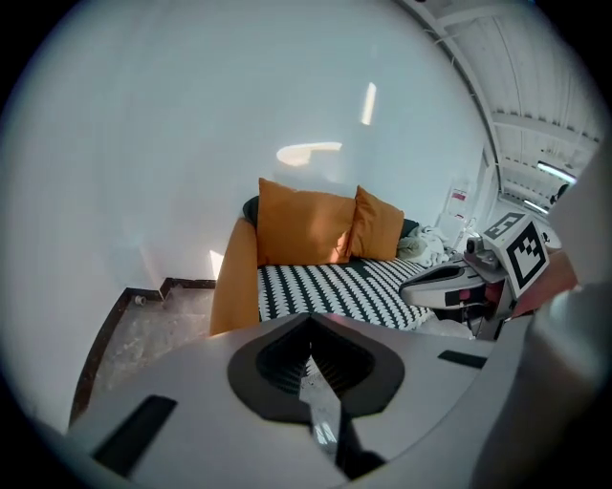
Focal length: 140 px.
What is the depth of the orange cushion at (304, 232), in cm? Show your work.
True size ~ 32.4 cm
Edge pixels: (303, 264), (307, 191)
Size in the image = sqrt((307 - 303)**2 + (264 - 191)**2) = 73 px
Distance = focal length * true size / size in the image = 140 * 32.4 / 73 = 62.1 cm
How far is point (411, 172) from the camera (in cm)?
83.2
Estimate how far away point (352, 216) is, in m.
0.687
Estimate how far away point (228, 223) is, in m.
0.649
